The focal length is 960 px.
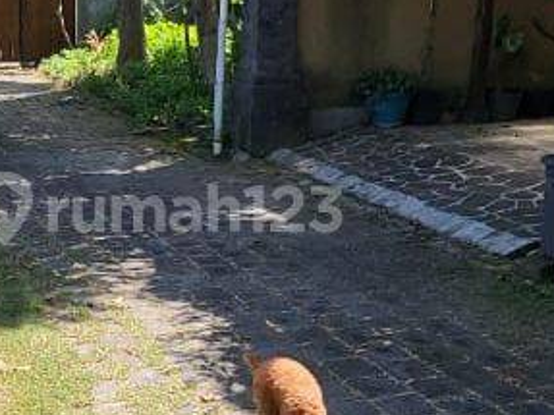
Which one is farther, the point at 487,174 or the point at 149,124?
the point at 149,124

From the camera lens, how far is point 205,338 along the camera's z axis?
16.3ft

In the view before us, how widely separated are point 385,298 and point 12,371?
2330 millimetres

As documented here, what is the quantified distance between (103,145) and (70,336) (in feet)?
18.8

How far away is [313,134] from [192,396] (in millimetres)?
5830

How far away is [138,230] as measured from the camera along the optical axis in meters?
7.00

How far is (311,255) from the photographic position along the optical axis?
6567 millimetres

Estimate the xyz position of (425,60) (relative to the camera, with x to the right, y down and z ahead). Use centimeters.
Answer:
(153, -153, 1025)

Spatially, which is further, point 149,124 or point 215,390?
point 149,124

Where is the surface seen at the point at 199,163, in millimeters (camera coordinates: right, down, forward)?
(-779, -445, 9556)

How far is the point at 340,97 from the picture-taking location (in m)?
9.97

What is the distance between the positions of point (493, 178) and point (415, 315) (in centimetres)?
288

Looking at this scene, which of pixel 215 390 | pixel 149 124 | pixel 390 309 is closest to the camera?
pixel 215 390

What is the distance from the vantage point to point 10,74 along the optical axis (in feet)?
56.0

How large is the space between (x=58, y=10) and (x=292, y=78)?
32.9 ft

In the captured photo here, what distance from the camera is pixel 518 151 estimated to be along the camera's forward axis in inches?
351

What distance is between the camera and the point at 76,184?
843cm

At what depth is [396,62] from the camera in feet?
33.2

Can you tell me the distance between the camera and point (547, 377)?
185 inches

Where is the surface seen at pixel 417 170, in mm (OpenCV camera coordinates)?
(1200, -317, 8481)

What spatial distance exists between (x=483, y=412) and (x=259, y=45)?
5704mm

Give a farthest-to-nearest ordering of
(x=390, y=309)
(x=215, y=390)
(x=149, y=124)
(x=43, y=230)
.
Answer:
1. (x=149, y=124)
2. (x=43, y=230)
3. (x=390, y=309)
4. (x=215, y=390)
